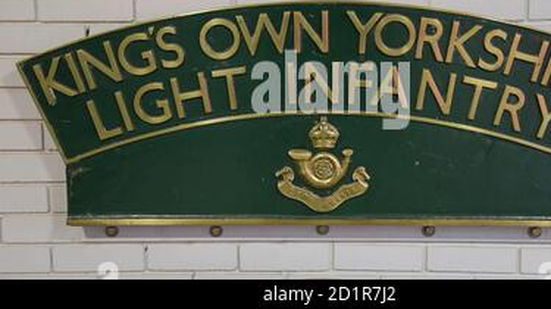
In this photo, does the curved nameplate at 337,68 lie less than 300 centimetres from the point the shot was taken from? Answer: Yes
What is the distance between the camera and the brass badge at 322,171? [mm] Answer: Looking through the camera, the brass badge at 322,171 is about 1562 millimetres away.
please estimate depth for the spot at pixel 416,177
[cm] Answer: Seen from the camera, the spot at pixel 416,177 lies at a depth of 157 centimetres.
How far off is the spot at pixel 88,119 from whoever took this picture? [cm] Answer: In this image, the depth of the spot at pixel 88,119 is roughly 156 centimetres.
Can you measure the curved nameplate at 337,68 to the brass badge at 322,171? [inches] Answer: From the curved nameplate at 337,68 to the brass badge at 322,171 it is 9 inches.
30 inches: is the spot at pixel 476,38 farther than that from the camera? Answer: Yes
